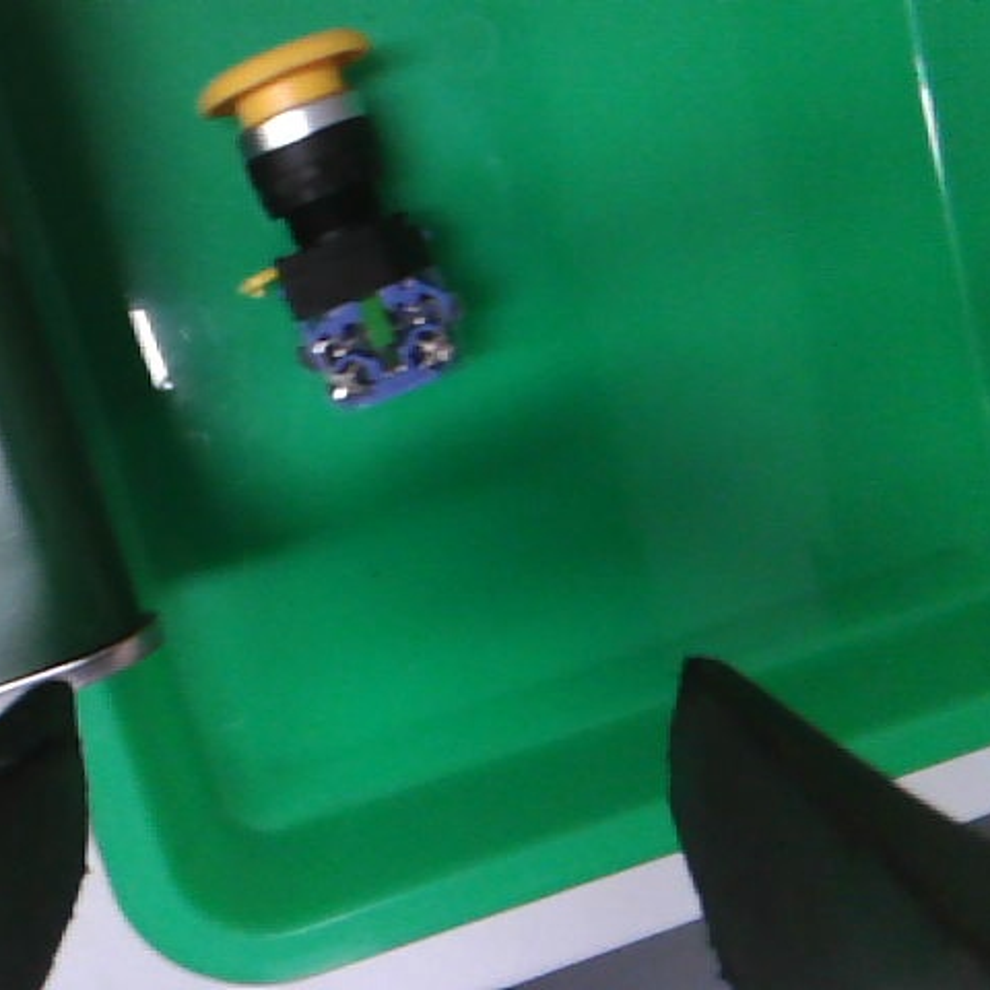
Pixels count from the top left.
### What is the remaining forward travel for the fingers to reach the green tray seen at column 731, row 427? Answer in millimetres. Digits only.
151

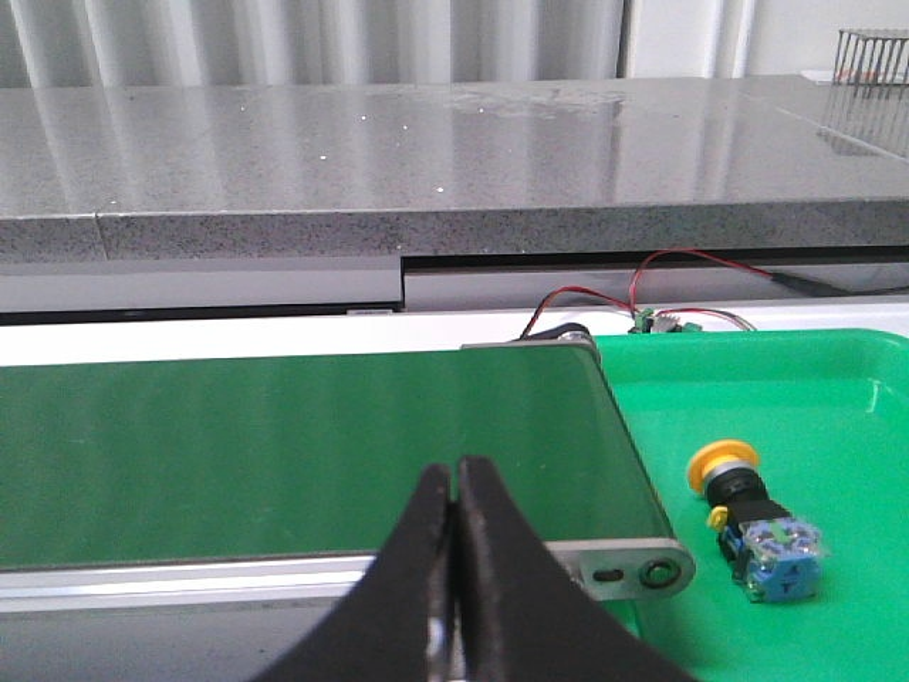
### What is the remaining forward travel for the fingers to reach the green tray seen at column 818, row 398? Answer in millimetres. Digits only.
322

